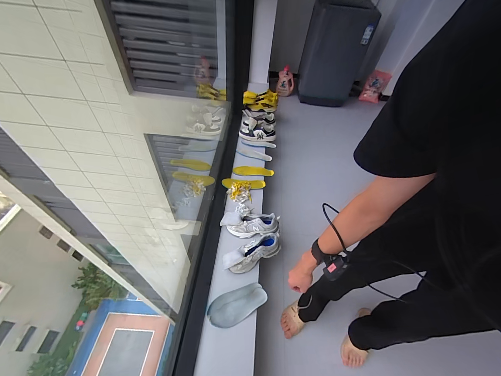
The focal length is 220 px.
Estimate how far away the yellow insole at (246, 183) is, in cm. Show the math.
Edge pixels: (221, 183), (265, 184)
Actual size ~ 28.5 cm
Apparent size = sqrt((265 - 221)**2 + (184 - 183)**2) = 44 px
Distance = focal length * actual size / apparent size = 220 * 28.5 / 44 = 142.5 cm
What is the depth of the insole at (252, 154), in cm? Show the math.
Edge pixels: (236, 149), (272, 158)
Actual size ~ 26.2 cm
Apparent size = sqrt((272 - 236)**2 + (158 - 149)**2) = 37 px
Distance = focal length * actual size / apparent size = 220 * 26.2 / 37 = 155.8 cm
